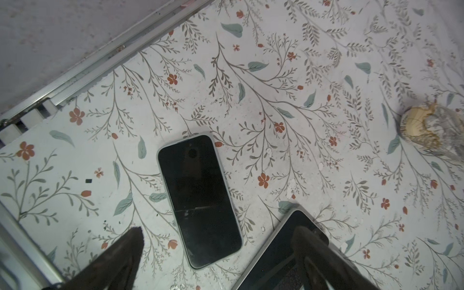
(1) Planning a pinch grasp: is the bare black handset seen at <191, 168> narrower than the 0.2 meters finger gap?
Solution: Yes
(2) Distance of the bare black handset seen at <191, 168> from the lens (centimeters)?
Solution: 20.3
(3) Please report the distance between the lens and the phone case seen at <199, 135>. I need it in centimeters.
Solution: 20.7
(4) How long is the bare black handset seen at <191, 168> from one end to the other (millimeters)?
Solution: 146
